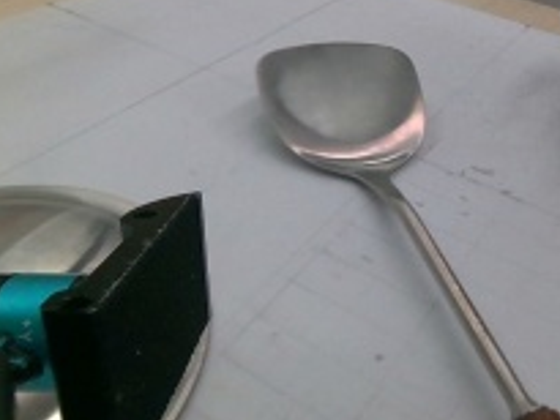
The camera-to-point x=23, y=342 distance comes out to 79 millimetres.
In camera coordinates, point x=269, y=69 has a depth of 291 millimetres.
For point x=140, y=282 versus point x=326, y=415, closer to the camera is point x=140, y=282.
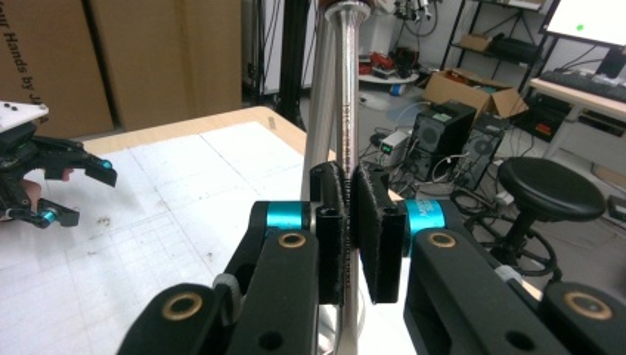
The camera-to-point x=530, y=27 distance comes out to 2602 millimetres.
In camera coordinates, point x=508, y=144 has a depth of 2306 millimetres.
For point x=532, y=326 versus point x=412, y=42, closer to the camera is point x=532, y=326.
